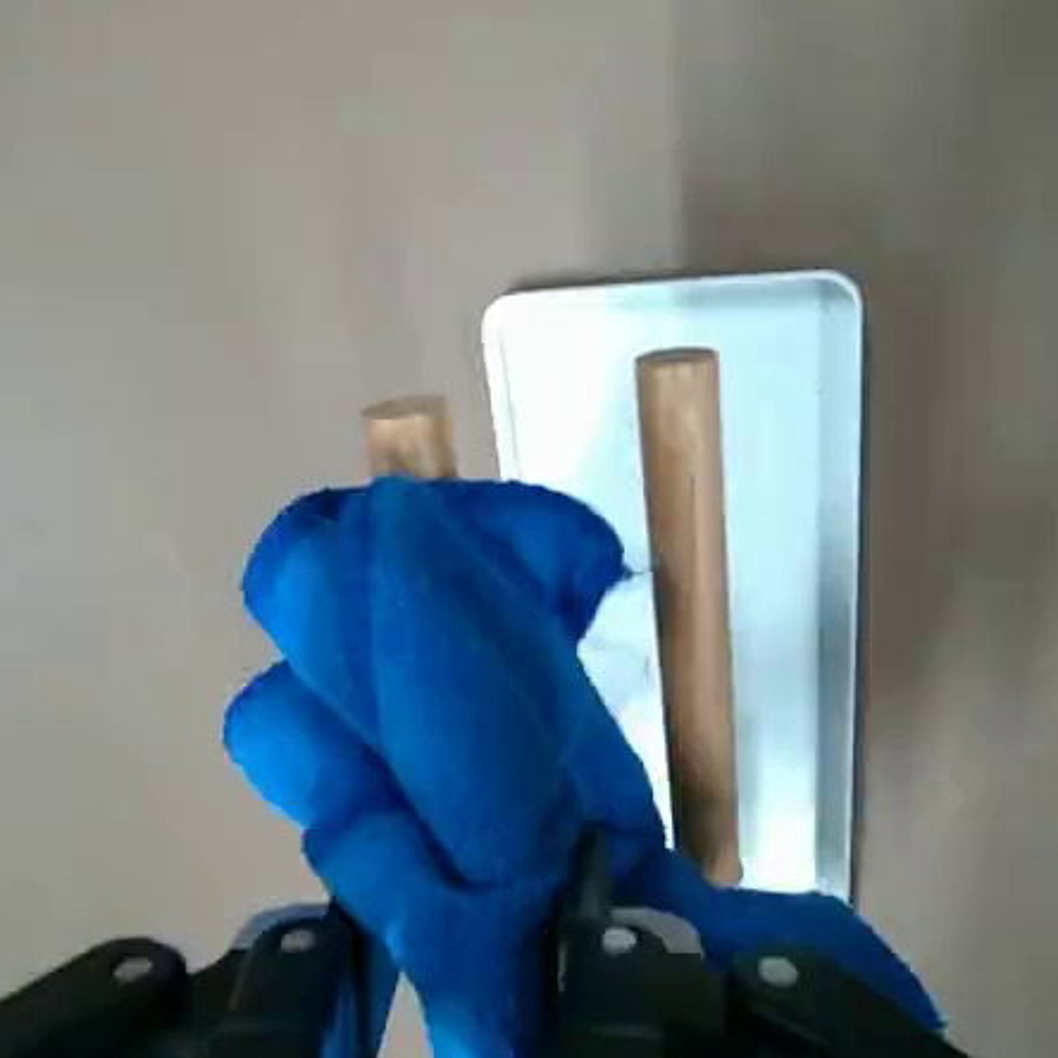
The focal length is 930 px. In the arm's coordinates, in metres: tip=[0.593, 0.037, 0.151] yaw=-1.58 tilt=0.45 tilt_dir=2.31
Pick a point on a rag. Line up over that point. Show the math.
Rag: at (458, 723)
Going straight down, the gripper lands at: (680, 535)
Gap right in the picture: about 0.007 m (as if seen from straight overhead; perspective puts the point's pixel left of the landing spot)
Gap up in the picture: about 0.044 m (as if seen from straight overhead; perspective puts the point's pixel below the landing spot)
Picture right, in the arm's axes = (cos(yaw), sin(yaw)) = (cos(-1.58), sin(-1.58)) = (-0.009, -1.000)
Picture up, in the arm's axes = (-sin(yaw), cos(yaw)) = (1.000, -0.009)
Move = gap right * picture right + gap up * picture up = 0.007 * (-0.009, -1.000) + 0.044 * (1.000, -0.009) = (0.044, -0.007) m
Goal = tip + move = (0.593, 0.037) + (0.044, -0.007) = (0.637, 0.030) m
Distance to move = sqrt(0.044^2 + (-0.007)^2) = 0.045 m
Lined up already (within 0.02 m)? 0.045 >= 0.02, so no
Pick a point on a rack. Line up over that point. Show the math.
Rack: at (799, 458)
Going straight down, the gripper lands at: (680, 535)
Gap right in the picture: about 0.034 m
Gap up in the picture: about 0.031 m
Picture right, in the arm's axes = (cos(yaw), sin(yaw)) = (cos(-1.58), sin(-1.58)) = (-0.009, -1.000)
Picture up, in the arm's axes = (-sin(yaw), cos(yaw)) = (1.000, -0.009)
Move = gap right * picture right + gap up * picture up = 0.034 * (-0.009, -1.000) + 0.031 * (1.000, -0.009) = (0.031, -0.034) m
Goal = tip + move = (0.593, 0.037) + (0.031, -0.034) = (0.624, 0.003) m
Distance to move = sqrt(0.031^2 + (-0.034)^2) = 0.046 m
Lined up already (within 0.02 m)? 0.046 >= 0.02, so no
